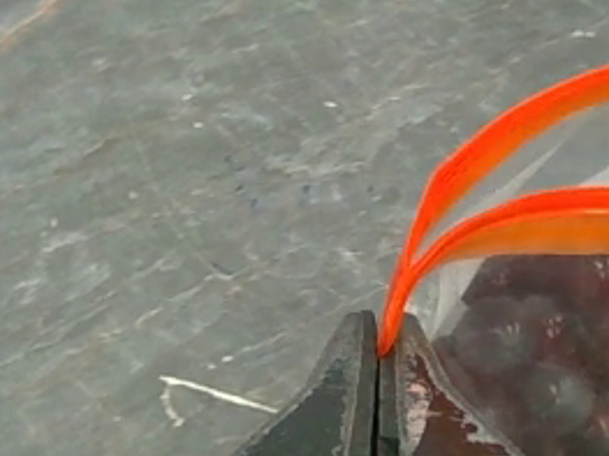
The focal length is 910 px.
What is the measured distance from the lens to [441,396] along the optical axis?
105 mm

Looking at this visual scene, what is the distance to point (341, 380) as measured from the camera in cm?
11.2

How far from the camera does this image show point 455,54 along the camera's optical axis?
523mm

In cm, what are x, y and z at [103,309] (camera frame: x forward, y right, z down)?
(41.2, -8.8, 3.6)

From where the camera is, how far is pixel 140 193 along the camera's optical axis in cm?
45.9

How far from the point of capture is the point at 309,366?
38.6cm

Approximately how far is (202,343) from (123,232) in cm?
7.7

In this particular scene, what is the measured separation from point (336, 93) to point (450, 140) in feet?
0.234

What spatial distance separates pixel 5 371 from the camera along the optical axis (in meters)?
0.393

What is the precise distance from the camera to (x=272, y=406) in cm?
37.5

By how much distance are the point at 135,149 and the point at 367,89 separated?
0.427ft

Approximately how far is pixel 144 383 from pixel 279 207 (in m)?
0.112

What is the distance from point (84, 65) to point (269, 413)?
254 millimetres

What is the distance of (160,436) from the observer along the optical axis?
0.369 m

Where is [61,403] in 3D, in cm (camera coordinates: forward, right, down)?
(38.1, -9.8, 7.2)

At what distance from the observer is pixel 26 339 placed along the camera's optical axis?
403mm

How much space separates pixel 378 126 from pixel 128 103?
13.8cm

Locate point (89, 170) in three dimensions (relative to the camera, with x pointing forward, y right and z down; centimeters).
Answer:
(47.0, -10.8, -2.9)
